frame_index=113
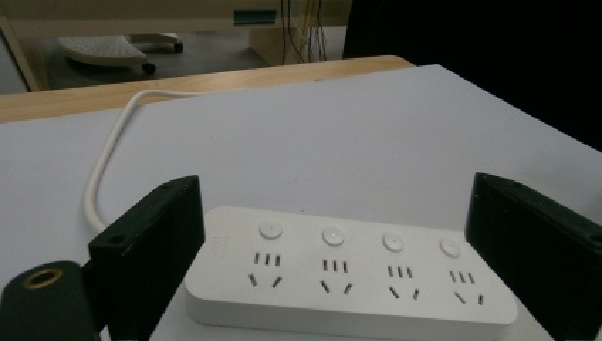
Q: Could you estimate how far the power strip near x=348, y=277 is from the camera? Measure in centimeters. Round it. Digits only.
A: 19
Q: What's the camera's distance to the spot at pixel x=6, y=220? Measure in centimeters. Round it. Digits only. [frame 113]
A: 21
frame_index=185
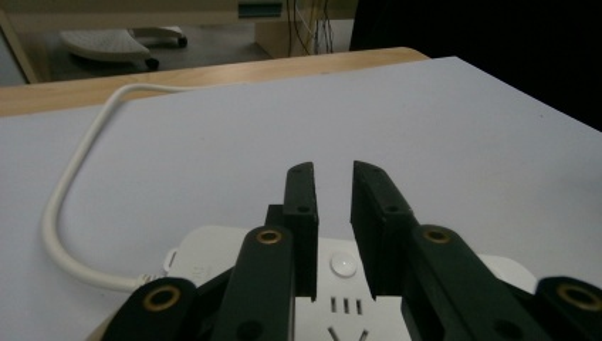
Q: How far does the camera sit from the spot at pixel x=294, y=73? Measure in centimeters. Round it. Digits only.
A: 43
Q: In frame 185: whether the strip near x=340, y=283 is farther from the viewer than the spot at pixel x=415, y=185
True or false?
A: false
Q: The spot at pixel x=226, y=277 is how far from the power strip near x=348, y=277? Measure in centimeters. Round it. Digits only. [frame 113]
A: 7
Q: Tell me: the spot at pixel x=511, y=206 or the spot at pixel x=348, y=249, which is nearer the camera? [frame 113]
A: spot at pixel x=511, y=206
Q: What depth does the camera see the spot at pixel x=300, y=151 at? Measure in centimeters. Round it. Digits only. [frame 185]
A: 28
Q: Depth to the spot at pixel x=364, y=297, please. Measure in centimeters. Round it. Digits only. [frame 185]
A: 15
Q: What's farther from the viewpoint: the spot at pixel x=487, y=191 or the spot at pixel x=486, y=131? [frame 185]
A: spot at pixel x=486, y=131
